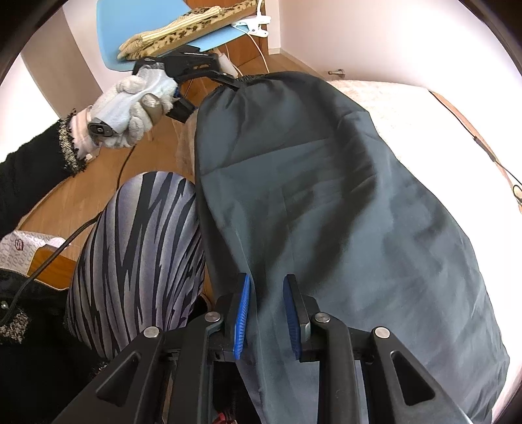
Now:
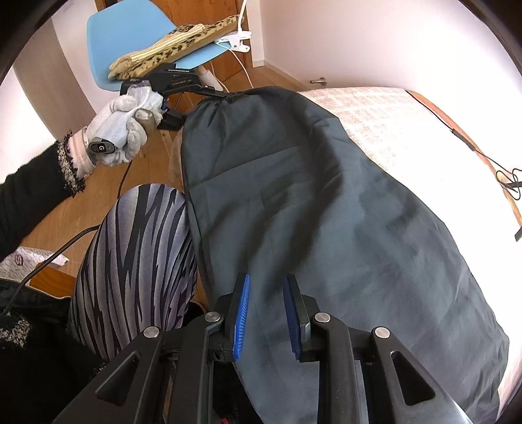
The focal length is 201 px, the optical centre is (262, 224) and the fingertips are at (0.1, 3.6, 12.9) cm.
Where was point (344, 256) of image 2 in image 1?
[371, 267]
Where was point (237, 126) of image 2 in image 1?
[257, 111]
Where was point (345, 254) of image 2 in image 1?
[373, 266]
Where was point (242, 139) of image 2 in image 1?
[263, 125]
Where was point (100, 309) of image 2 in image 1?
[98, 308]
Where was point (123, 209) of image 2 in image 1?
[123, 200]
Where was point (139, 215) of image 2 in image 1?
[141, 208]
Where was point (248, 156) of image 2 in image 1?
[268, 145]
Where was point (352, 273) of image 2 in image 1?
[378, 286]
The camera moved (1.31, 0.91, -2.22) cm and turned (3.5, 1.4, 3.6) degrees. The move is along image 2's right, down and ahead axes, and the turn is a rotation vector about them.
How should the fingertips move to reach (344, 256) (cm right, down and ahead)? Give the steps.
In image 1: (371, 267)
Lens distortion: too large to triangulate
Depth by eye: about 15.3 cm
Right of the camera: about 6.7 cm
Down from the camera: about 2.6 cm
From the fingertips = (right, down, depth) - fingertips = (6.7, 2.6, 15.3) - (0.1, 3.6, 12.9) = (6.6, -1.0, 2.4) cm
Would closing now pinch that exact spot? no
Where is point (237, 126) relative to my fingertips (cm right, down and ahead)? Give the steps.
In image 1: (257, 111)
Lens distortion: too large to triangulate
Depth by eye: about 23.9 cm
Right of the camera: about -3.3 cm
Down from the camera: about -12.7 cm
From the fingertips = (right, down, depth) - fingertips = (-3.3, -12.7, 23.9) - (0.1, 3.6, 12.9) = (-3.4, -16.3, 11.0) cm
Would closing now pinch that exact spot? no
